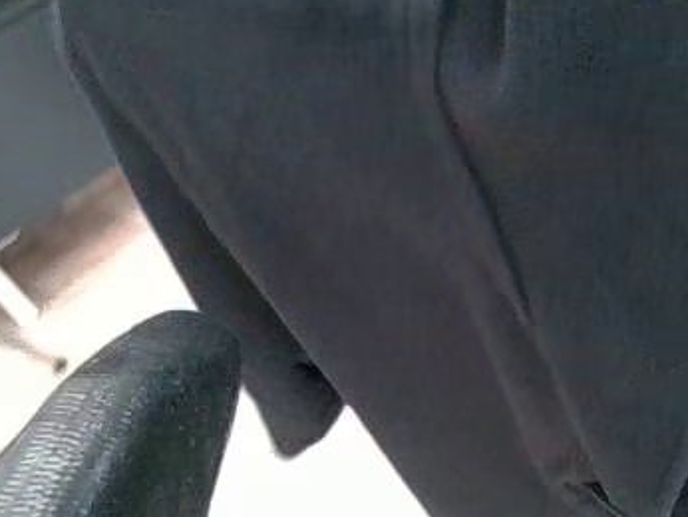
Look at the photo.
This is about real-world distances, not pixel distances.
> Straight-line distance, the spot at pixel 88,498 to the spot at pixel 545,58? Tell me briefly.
roughly 9.8 centimeters
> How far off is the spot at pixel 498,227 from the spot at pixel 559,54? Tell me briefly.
I'd say 4.0 centimeters.
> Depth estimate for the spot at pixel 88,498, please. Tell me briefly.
That's 6.5 centimeters.
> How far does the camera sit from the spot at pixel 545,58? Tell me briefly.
Its depth is about 13.0 centimeters.
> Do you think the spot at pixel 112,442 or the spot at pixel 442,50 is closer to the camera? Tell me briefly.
That's the spot at pixel 112,442.
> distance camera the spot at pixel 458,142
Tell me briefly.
Its depth is about 15.8 centimeters.
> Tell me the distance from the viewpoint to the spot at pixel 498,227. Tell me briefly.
Roughly 15.7 centimeters from the viewpoint.
